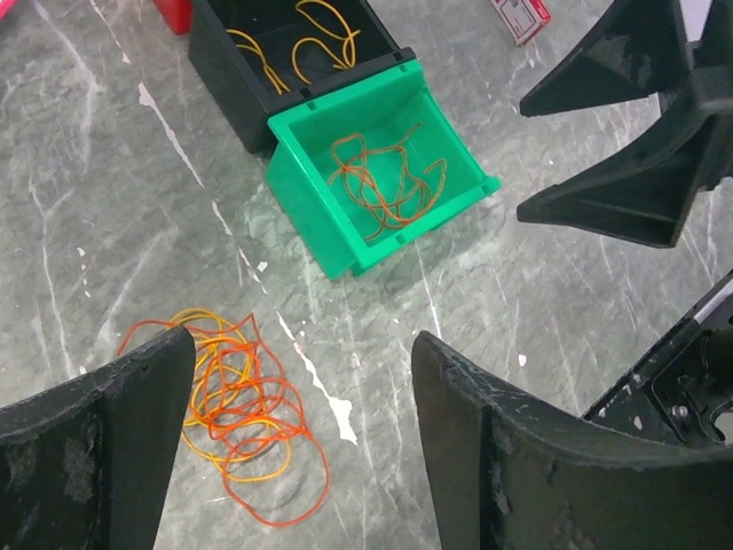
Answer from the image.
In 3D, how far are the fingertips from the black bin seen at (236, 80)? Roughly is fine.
About 10 inches

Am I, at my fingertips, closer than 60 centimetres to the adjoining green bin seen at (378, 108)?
Yes

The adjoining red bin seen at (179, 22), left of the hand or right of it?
Left

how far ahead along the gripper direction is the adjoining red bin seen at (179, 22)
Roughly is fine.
About 13 inches

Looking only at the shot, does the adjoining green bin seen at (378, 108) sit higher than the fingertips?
Yes

